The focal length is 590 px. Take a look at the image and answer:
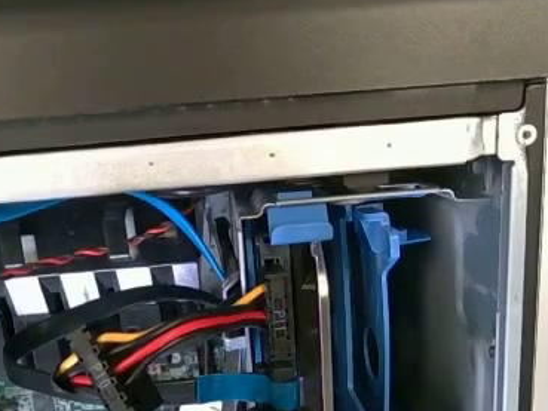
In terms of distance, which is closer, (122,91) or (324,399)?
(122,91)

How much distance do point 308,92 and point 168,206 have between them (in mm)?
73

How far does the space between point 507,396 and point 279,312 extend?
2.67 inches

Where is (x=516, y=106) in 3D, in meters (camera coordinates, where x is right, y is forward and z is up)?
(0.058, 0.146, 0.023)

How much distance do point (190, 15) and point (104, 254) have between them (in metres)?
0.103

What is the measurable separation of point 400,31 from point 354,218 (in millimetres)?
67

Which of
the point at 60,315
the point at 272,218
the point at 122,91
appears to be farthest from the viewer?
the point at 60,315

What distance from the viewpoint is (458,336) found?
7.75 inches

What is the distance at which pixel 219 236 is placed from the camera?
0.707 ft

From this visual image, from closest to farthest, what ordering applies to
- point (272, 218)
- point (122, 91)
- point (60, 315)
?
point (122, 91)
point (272, 218)
point (60, 315)

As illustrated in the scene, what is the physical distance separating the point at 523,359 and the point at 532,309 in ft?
0.048

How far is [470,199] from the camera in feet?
0.533

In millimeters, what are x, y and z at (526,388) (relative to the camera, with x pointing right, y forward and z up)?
(70, 161, -51)

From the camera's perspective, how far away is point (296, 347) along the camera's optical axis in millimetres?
167

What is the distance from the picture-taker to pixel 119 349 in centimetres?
13.1

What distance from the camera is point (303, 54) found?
13.8 centimetres

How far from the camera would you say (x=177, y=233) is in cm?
20.9

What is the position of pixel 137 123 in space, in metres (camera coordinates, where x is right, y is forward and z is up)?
(-0.032, 0.137, 0.019)

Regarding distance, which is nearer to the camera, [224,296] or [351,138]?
[351,138]

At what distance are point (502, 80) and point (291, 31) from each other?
51 mm

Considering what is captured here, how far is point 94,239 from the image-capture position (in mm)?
204

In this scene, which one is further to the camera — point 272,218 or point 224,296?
point 224,296

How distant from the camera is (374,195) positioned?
16.0cm
